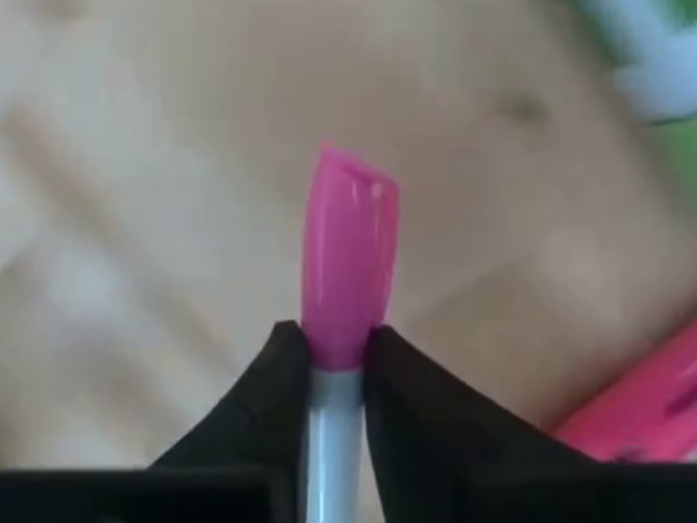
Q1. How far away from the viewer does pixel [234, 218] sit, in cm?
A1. 13

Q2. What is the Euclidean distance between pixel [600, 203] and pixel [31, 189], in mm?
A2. 128

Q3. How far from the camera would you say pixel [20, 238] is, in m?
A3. 0.14

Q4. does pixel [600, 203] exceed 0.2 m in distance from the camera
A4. No.

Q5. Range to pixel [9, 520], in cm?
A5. 3

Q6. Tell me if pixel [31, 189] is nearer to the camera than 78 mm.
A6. No.

